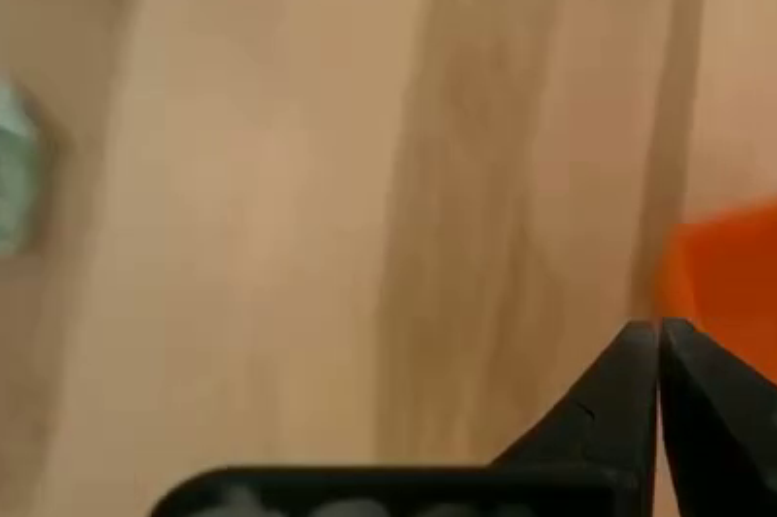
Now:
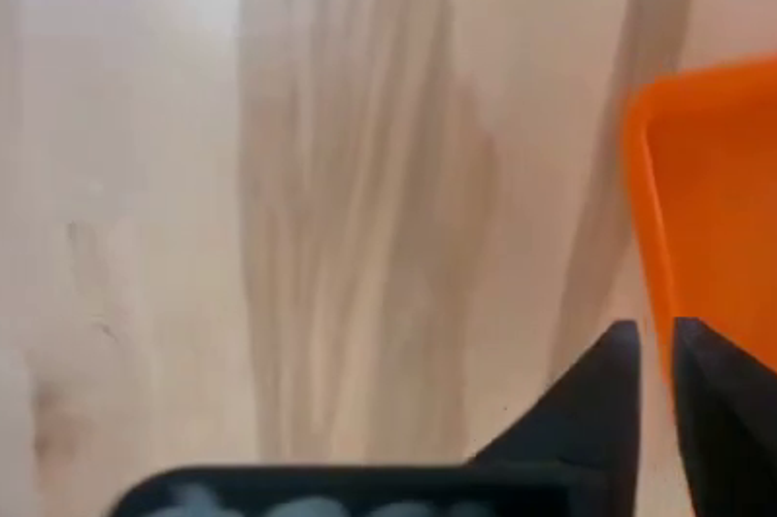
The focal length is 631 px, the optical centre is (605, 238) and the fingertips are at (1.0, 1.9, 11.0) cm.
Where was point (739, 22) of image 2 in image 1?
[717, 199]
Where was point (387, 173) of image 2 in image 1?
[484, 314]
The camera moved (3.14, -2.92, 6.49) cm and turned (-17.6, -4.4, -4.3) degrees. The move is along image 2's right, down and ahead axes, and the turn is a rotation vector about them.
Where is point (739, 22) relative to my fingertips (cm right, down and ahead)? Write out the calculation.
In image 1: (717, 199)
Lens distortion: small
Without the rotation = (717, 199) rotated by (17.6, 4.4, 4.3) degrees = (788, 3)
Parallax in x = 788 − 739 = 49 px
Pixels from centre = 788 − 605 = 183 px
Depth = (focal length × move right − pixels from centre × move ahead) ÷ parallax = (631 × 3.14 − 183 × 6.49) ÷ 49 = (1981.34 − 1187.67) ÷ 49 = 793.67 ÷ 49 = 16.2 cm
Right of the camera = (x − centre x) × depth ÷ focal length = (739 − 605) × 16.2 ÷ 631 = 3.4 cm
Down from the camera = (y − centre y) × depth ÷ focal length = (22 − 238) × 16.2 ÷ 631 = -5.5 cm
Offset = (right, down, depth) − fingertips = (3.4, -5.5, 16.2) − (1.0, 1.9, 11.0) = (2.4, -7.4, 5.2) cm
If I closed now, would that point be between the fingertips? no
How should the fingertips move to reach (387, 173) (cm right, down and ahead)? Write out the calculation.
In image 1: (484, 314)
Lens distortion: small
Without the rotation = (484, 314) rotated by (17.6, 4.4, 4.3) degrees = (535, 111)
Parallax in x = 535 − 387 = 148 px
Pixels from centre = 535 − 605 = -70 px
Depth = (focal length × move right − pixels from centre × move ahead) ÷ parallax = (631 × 3.14 − (-70) × 6.49) ÷ 148 = (1981.34 − (-454.3)) ÷ 148 = 2435.64 ÷ 148 = 16.5 cm
Right of the camera = (x − centre x) × depth ÷ focal length = (387 − 605) × 16.5 ÷ 631 = -5.7 cm
Down from the camera = (y − centre y) × depth ÷ focal length = (173 − 238) × 16.5 ÷ 631 = -1.7 cm
Offset = (right, down, depth) − fingertips = (-5.7, -1.7, 16.5) − (1.0, 1.9, 11.0) = (-6.7, -3.6, 5.5) cm
If I closed now, would that point be between the fingertips? no
